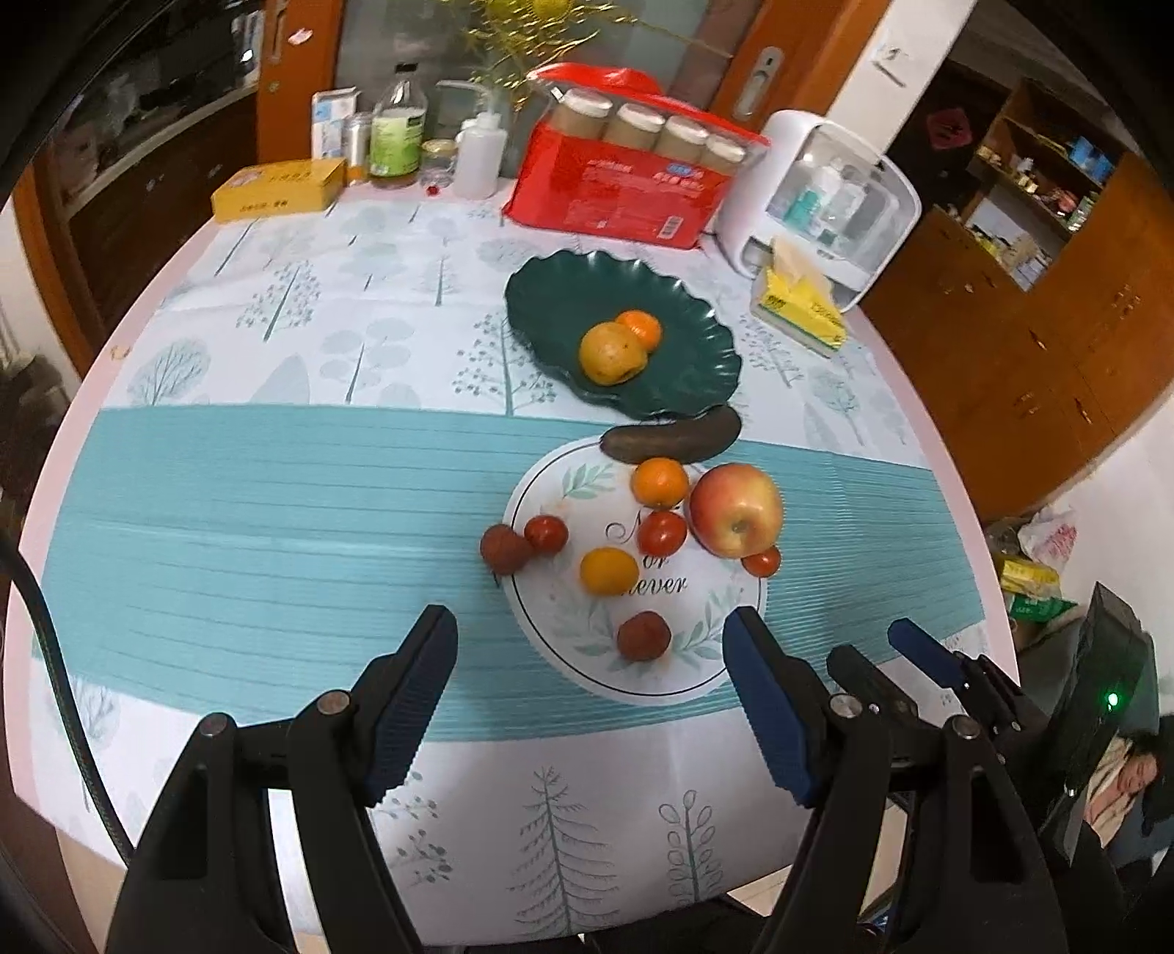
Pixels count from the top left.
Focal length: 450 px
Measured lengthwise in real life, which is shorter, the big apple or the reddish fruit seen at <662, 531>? the reddish fruit
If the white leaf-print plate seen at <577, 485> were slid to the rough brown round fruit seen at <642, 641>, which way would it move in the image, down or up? down
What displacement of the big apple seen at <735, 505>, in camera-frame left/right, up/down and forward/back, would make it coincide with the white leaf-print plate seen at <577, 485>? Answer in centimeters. left: 10.5cm, up: 1.4cm and forward: 4.0cm
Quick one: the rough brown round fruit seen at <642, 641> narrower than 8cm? yep
